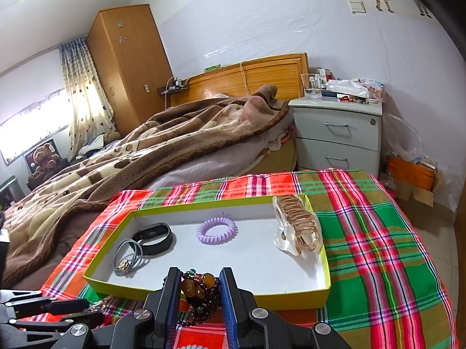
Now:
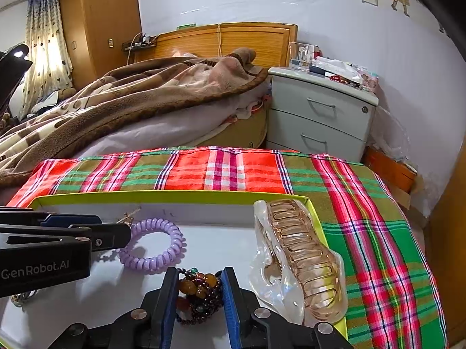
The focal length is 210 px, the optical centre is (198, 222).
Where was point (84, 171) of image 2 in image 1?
[160, 197]
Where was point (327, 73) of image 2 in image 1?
[338, 95]
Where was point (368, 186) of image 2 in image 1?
[362, 184]
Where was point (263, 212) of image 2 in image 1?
[275, 201]
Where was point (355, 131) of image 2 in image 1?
[369, 143]
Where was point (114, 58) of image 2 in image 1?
[152, 101]
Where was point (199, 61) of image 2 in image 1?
[231, 101]
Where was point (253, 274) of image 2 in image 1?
[276, 239]
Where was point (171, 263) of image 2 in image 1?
[230, 238]
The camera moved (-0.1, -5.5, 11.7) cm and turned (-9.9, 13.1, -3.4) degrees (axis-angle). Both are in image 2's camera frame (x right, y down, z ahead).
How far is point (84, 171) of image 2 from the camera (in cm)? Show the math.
Same point in image 1: (160, 197)
Lens distortion: too large to triangulate
Depth by eye ≈ 25.8 cm
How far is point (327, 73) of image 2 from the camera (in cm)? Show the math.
Same point in image 1: (338, 95)
Lens distortion: too large to triangulate
Depth by eye ≈ 54.0 cm
